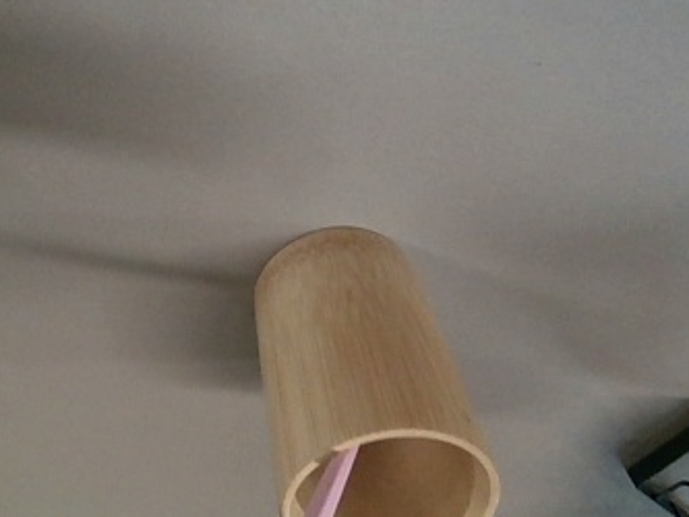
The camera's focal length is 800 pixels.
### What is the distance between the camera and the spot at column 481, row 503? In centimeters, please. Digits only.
29.7

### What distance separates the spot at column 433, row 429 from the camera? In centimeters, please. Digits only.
26.9

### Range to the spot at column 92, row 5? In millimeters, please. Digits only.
293

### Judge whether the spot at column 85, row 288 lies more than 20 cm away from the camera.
Yes

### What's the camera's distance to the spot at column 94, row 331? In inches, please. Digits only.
14.9

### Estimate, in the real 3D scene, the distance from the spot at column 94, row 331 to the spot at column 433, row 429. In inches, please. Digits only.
7.3

